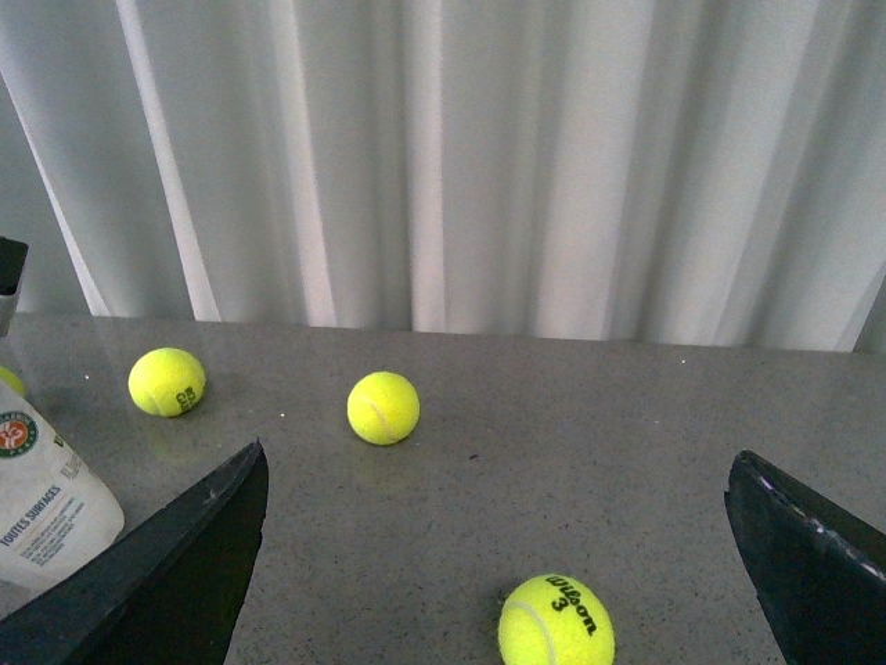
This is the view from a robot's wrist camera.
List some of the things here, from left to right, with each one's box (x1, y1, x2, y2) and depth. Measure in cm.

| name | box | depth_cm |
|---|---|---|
| yellow tennis ball | [129, 348, 206, 417] | 53.2 |
| yellow tennis ball | [347, 371, 419, 445] | 49.7 |
| yellow tennis ball | [498, 575, 616, 665] | 30.8 |

